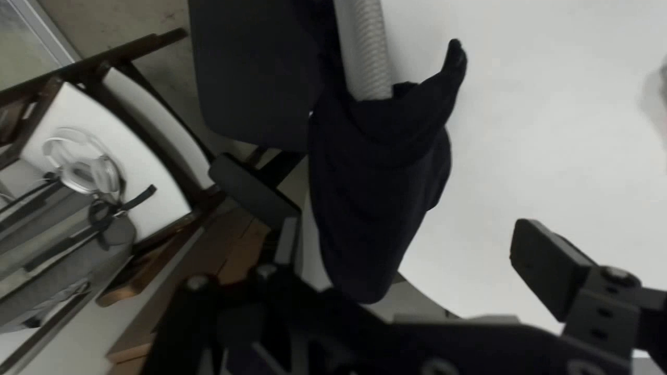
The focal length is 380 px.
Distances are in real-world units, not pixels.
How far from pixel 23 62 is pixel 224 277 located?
49.37 inches

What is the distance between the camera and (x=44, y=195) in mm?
1018

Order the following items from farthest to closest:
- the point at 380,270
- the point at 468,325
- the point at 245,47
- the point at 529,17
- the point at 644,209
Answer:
the point at 245,47 > the point at 644,209 > the point at 529,17 > the point at 380,270 > the point at 468,325

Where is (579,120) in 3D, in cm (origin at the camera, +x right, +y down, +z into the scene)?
(35.5, -9.7, 55.1)

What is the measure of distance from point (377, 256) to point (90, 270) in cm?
102.7

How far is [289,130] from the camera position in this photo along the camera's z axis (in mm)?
937

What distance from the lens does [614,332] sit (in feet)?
0.28

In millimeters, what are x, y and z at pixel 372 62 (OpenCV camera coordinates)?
(27, -84, 255)

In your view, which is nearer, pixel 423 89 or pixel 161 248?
pixel 423 89

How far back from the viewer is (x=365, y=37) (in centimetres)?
25.1

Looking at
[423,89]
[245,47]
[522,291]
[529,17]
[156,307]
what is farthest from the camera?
[156,307]

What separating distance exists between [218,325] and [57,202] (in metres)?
1.18

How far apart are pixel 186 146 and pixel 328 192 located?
901mm

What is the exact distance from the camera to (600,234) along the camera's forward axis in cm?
62.9

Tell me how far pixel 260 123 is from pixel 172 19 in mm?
699

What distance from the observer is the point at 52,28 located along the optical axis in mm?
1470

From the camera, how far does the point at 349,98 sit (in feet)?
0.93

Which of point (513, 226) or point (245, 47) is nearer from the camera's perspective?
point (513, 226)

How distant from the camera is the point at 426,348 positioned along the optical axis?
0.08 metres

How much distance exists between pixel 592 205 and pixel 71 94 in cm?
109.7

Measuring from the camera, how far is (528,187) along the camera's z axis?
62.3 cm

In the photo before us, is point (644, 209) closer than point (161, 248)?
Yes

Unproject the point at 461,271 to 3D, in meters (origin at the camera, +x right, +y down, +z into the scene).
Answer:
(0.251, 0.163, 0.748)
